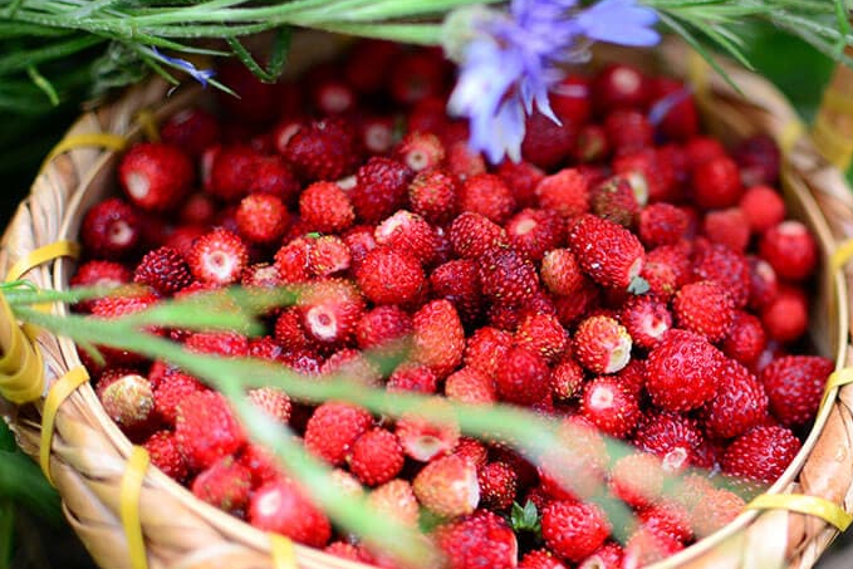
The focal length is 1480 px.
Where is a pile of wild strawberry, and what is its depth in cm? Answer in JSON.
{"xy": [469, 312], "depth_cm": 29.2}
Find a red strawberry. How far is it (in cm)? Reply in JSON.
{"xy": [760, 454], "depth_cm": 28.5}
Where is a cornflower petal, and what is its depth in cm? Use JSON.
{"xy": [619, 19], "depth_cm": 25.0}
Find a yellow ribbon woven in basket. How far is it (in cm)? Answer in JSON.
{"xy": [133, 515], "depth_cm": 25.0}
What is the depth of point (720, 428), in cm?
29.1
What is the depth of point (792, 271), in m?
0.328
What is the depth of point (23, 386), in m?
0.264
